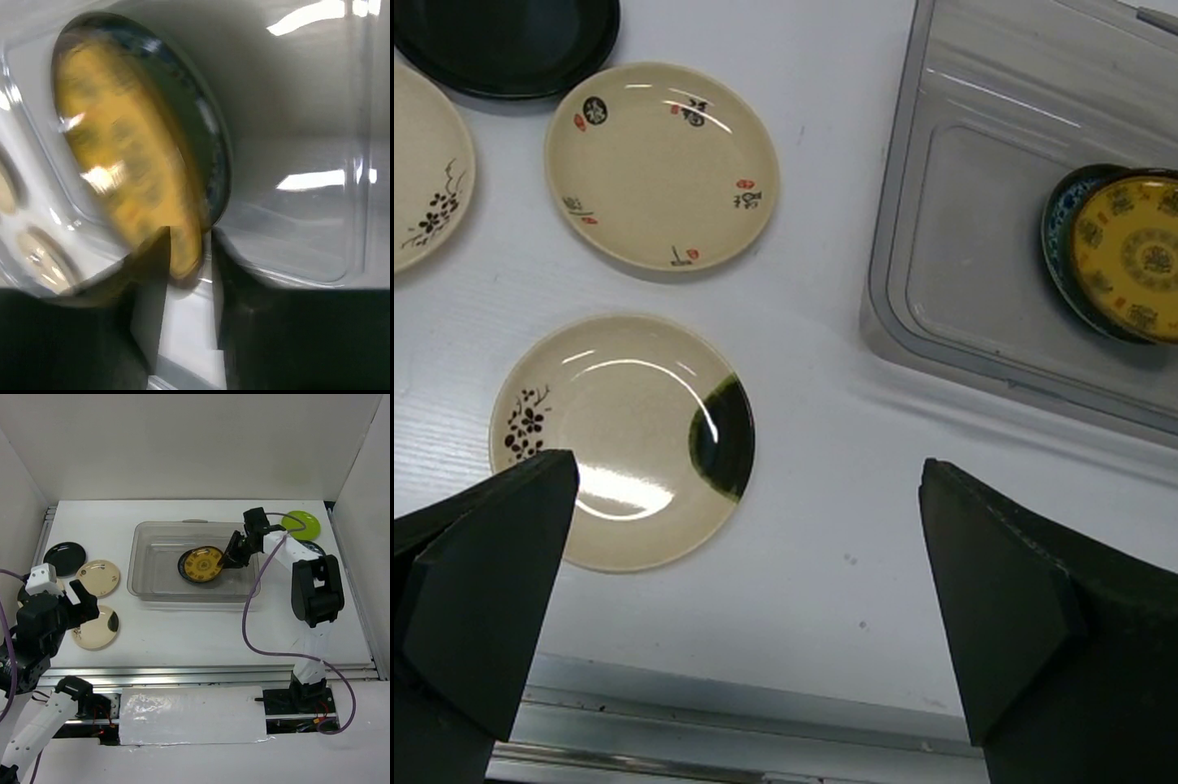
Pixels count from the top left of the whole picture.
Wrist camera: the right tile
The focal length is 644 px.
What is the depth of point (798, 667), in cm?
38.4
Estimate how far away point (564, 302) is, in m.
0.397
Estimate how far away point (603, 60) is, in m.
0.430
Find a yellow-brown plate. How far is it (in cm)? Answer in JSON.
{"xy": [1153, 254], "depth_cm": 48.8}
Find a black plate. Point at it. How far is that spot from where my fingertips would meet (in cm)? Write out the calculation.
Where the fingertips would meet: pixel (743, 470), depth ≈ 14.9 cm
Black plate: pixel (492, 27), depth ≈ 41.9 cm
Ahead = object depth - fingertip depth = 41.9 - 14.9 = 27.0 cm
Right of the fingertips ≈ -17.7 cm
Down from the fingertips ≈ -26.1 cm
Straight-line distance = √(ahead² + right² + down²) = √(27.0² + (-17.7)² + (-26.1)²) = 41.5 cm
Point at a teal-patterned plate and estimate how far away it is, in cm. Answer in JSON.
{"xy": [1060, 245], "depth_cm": 47.6}
